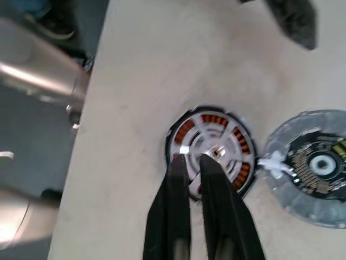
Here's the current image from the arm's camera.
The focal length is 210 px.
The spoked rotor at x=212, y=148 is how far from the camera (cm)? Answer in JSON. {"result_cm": 19.2}
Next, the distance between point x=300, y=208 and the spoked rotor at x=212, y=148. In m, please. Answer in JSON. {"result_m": 0.080}
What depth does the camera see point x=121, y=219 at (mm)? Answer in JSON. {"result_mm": 179}
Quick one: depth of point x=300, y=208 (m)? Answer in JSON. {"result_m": 0.155}
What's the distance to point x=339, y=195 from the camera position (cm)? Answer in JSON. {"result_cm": 14.9}
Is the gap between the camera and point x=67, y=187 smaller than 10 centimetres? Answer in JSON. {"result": false}
